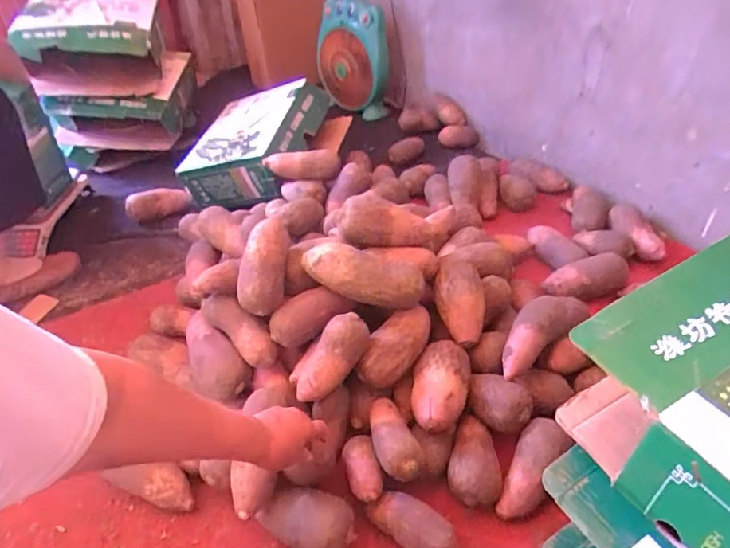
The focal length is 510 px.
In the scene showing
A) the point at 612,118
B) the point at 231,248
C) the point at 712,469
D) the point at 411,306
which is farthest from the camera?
the point at 612,118

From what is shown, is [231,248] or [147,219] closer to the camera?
[231,248]

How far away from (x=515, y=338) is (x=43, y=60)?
3.902 ft

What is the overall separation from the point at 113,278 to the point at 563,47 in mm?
1112

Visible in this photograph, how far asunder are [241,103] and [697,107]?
985 millimetres

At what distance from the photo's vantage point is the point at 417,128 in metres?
1.529

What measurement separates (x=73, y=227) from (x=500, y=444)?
1110 mm

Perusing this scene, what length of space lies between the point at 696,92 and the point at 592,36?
251mm

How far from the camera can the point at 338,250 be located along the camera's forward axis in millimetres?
775

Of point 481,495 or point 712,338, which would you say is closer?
point 712,338

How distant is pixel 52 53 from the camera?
1.137m

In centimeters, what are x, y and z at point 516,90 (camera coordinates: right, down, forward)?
(39.1, -47.3, 131.6)

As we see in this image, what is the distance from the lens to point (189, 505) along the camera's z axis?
0.721 metres

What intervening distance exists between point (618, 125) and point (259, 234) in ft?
2.754

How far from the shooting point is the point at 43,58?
1.149 meters

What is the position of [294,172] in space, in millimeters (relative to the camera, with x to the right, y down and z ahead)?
(-156, -224, 1127)

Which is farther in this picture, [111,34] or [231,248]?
[111,34]

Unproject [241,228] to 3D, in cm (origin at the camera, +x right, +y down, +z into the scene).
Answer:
(-23.1, -8.6, 95.3)

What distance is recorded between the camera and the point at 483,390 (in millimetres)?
756

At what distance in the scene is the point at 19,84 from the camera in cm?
100.9

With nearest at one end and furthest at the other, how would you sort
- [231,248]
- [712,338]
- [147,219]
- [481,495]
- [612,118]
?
[712,338] < [481,495] < [231,248] < [612,118] < [147,219]

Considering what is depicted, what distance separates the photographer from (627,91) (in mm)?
1073

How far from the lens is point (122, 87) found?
1.225m
